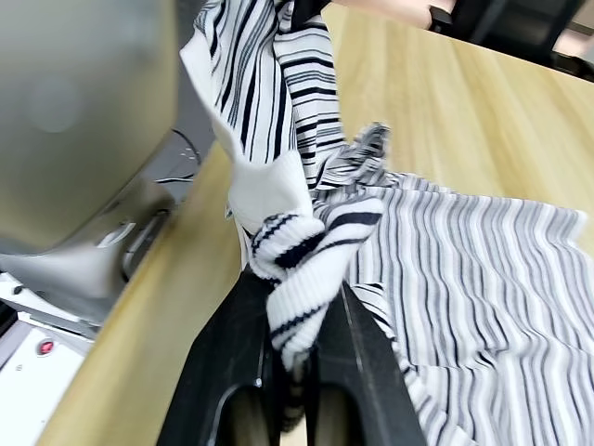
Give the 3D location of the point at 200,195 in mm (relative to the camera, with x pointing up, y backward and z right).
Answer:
(37, -238, -82)

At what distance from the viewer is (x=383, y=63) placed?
45.8 centimetres

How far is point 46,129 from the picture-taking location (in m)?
0.115

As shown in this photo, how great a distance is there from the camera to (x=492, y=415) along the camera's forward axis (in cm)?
17.1

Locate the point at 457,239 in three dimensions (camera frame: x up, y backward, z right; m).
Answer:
(0.000, -0.253, 0.144)

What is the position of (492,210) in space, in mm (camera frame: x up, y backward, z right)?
(28, -276, 191)

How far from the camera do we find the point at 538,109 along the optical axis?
17.63 inches

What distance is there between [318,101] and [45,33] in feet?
0.364

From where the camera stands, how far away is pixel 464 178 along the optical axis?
31.4 centimetres

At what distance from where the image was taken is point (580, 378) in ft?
0.624

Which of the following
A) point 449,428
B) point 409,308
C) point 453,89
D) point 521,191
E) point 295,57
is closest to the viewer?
point 295,57

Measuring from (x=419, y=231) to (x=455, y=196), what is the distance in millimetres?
62

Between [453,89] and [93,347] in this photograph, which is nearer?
[93,347]

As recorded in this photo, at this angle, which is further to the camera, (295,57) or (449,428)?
(449,428)

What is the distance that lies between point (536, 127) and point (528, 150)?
0.258ft

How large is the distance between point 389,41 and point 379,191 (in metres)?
0.418

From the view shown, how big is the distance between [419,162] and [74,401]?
35.6 centimetres

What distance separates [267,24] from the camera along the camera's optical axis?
4.54 inches

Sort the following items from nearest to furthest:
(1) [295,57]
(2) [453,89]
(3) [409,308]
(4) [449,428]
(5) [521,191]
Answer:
1. (1) [295,57]
2. (4) [449,428]
3. (3) [409,308]
4. (5) [521,191]
5. (2) [453,89]

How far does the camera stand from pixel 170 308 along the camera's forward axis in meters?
0.183

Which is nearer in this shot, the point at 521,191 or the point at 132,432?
the point at 132,432

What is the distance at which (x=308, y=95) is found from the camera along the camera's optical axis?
0.425 ft

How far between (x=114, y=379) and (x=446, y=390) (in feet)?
0.647
